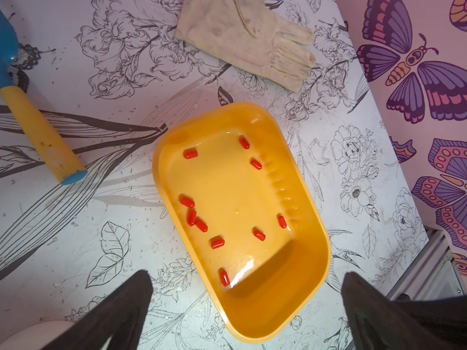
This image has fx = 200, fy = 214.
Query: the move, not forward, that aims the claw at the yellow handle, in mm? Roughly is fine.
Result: left 210 mm and up 31 mm
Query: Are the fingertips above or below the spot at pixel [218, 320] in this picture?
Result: above
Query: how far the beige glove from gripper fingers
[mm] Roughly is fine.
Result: 354 mm
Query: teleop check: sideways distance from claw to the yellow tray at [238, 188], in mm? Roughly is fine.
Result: left 15 mm
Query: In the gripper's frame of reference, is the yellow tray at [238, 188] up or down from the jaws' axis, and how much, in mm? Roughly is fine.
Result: down 65 mm
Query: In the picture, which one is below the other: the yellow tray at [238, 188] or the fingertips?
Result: the fingertips
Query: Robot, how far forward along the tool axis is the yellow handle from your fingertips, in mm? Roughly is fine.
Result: 128 mm
